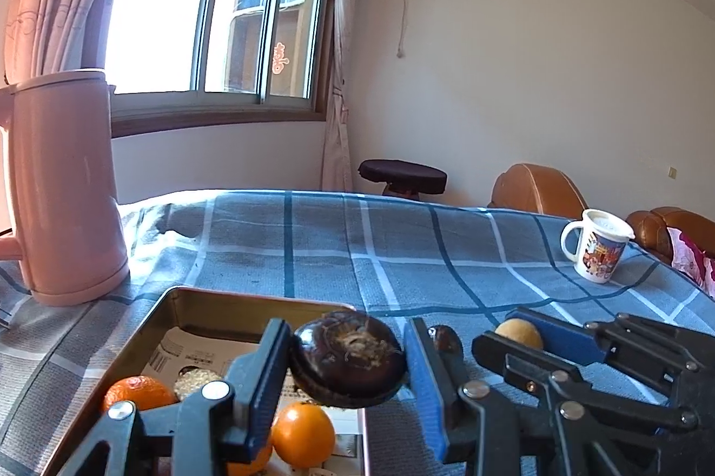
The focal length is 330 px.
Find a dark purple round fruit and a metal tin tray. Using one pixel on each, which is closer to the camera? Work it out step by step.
Dark purple round fruit: pixel (350, 368), depth ≈ 10.3 cm
Metal tin tray: pixel (247, 298), depth ≈ 23.9 cm
Comparison: 10.3 < 23.9
Closer: dark purple round fruit
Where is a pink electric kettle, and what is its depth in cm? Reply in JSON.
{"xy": [64, 187], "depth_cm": 22.7}
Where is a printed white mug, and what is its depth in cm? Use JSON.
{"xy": [597, 252], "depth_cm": 41.4}
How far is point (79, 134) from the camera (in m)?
0.23
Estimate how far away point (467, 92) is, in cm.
223.1
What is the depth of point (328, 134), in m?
2.42
